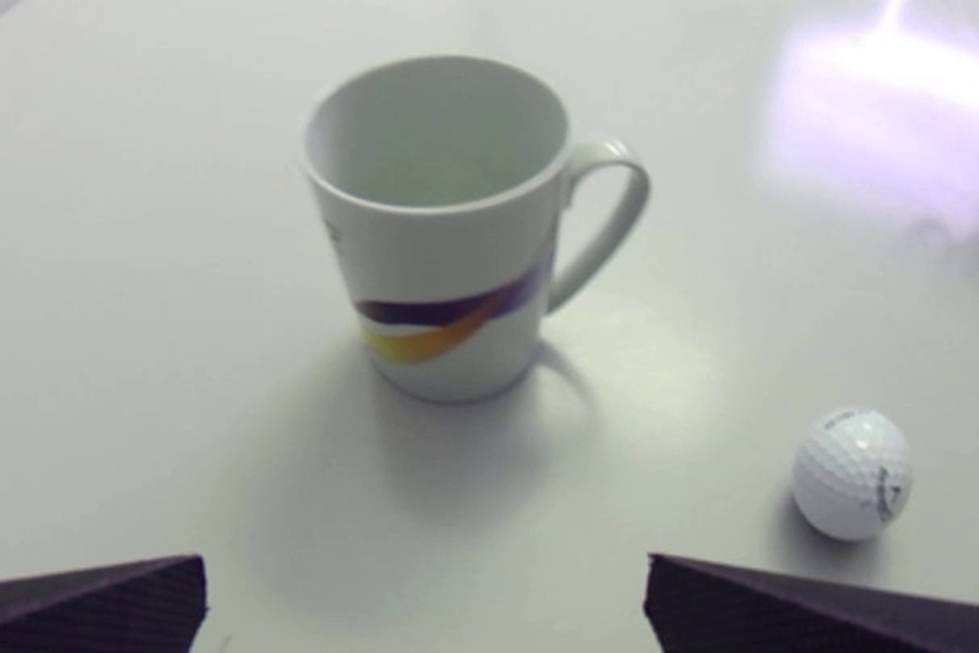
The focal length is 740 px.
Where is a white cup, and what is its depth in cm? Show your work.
Location: (448, 167)
Edge pixels: (361, 318), (538, 80)
Apparent size = √((538 - 361)² + (318 - 80)²) = 297 px
Real size ≈ 9.5 cm
Distance from the camera = focal length · real size / apparent size = 740 · 9.5 / 297 = 23.7 cm
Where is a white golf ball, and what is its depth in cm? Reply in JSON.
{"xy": [850, 474], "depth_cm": 19.9}
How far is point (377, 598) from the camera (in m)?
0.23
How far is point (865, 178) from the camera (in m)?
0.33
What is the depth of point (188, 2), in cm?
49.9
